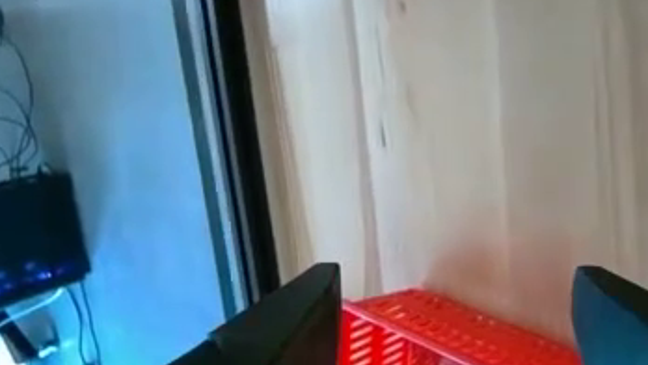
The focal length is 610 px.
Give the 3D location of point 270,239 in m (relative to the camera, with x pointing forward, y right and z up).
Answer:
(0.430, -0.035, -0.040)

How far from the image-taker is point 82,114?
7.072 feet

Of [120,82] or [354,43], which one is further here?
[120,82]

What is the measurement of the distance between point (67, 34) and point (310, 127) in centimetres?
194.8

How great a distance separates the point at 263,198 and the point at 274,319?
343 mm

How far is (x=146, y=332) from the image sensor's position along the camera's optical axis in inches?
88.31

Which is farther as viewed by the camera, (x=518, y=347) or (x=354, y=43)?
(x=354, y=43)

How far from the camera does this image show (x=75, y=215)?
7.785 feet

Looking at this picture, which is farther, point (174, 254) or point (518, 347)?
point (174, 254)

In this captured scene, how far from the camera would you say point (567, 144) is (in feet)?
0.872

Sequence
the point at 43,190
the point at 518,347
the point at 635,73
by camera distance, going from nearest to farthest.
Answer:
1. the point at 635,73
2. the point at 518,347
3. the point at 43,190

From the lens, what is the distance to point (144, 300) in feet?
7.216

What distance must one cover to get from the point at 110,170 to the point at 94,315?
0.667 meters

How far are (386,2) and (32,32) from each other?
86.88 inches

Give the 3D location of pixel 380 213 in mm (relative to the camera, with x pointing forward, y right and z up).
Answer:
(357, 34, -18)

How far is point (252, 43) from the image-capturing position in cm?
40.1

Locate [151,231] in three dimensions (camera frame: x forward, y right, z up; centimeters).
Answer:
(206.3, -55.0, -16.2)

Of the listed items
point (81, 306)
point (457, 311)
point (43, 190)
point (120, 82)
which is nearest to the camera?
point (457, 311)

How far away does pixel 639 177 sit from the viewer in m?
0.245

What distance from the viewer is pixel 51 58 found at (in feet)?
7.220

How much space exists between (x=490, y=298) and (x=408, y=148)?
0.093m

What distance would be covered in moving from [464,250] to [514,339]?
55 millimetres

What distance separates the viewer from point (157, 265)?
6.849 ft
